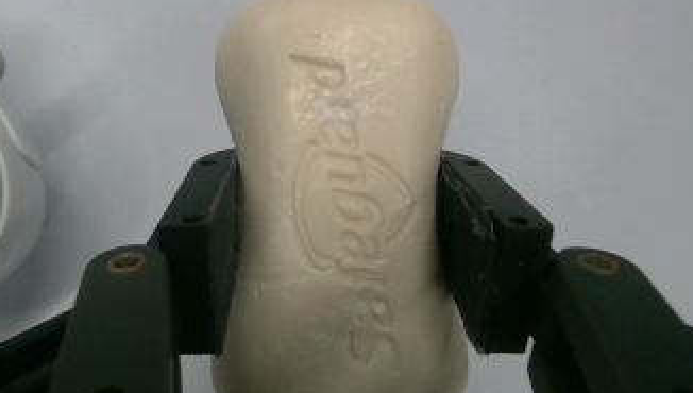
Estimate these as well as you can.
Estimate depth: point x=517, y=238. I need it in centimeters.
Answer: 7.6 cm.
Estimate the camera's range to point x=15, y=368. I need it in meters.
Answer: 0.061 m.
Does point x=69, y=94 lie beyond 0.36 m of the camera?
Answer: No.
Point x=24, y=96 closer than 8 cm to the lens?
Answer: No.
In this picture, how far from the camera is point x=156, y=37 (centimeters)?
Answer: 20.0 cm.
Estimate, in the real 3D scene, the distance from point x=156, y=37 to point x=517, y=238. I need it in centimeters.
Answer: 18.5 cm.
